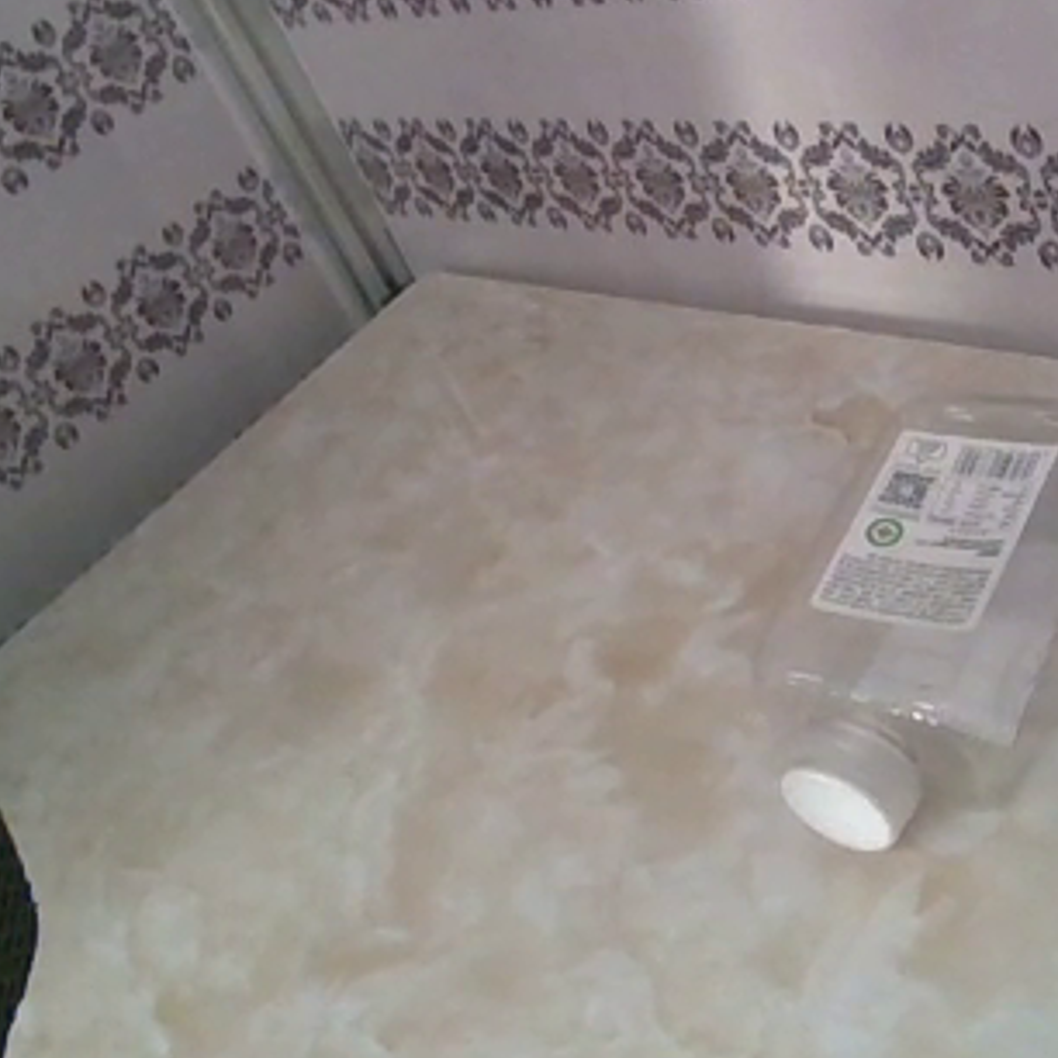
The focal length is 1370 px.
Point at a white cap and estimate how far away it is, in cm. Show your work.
Location: (848, 786)
Edges: (788, 752), (912, 813)
Apparent size = √((912 - 788)² + (813 - 752)²) = 138 px
Actual size ≈ 4.0 cm
Depth = focal length × actual size / apparent size = 1370 × 4.0 / 138 = 39.7 cm
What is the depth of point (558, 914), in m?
0.446
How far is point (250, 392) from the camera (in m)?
0.858
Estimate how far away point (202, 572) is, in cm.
68.4
